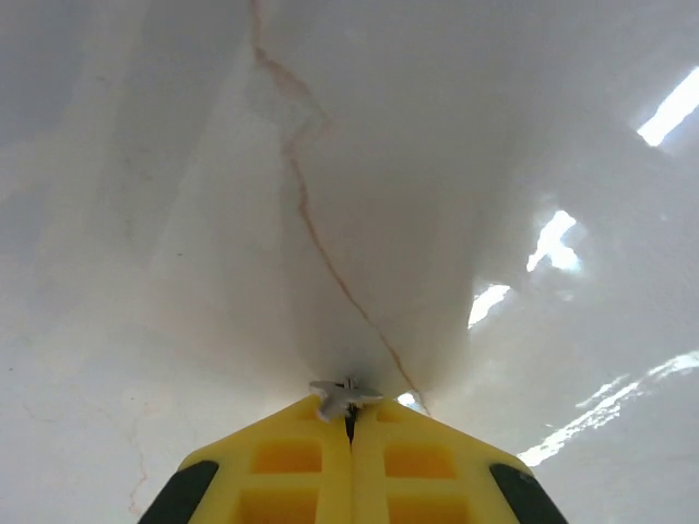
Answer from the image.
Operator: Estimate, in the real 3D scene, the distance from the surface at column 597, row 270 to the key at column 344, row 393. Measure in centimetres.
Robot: 5.3
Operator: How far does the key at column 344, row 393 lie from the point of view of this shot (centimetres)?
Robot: 8.8
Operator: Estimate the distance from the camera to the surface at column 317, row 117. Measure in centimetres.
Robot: 6.6
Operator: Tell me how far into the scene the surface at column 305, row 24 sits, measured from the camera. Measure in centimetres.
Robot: 6.0
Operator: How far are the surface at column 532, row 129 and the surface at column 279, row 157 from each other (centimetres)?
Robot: 3.9
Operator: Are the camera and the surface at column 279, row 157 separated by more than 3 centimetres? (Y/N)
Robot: Y
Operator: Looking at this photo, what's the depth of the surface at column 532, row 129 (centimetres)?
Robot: 6.3
